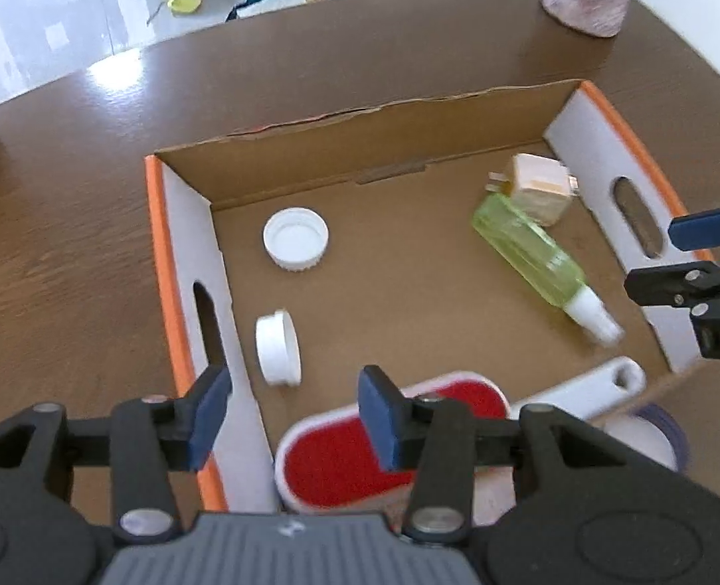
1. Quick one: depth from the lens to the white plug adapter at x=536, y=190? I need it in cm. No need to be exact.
32 centimetres.
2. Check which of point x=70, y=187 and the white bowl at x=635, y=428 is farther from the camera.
Point x=70, y=187.
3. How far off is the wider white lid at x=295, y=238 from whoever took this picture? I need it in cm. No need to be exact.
32 centimetres.
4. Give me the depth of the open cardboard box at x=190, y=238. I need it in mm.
278 millimetres.
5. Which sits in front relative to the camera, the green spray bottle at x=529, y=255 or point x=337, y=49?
The green spray bottle at x=529, y=255.
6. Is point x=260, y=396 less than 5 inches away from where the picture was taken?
No.
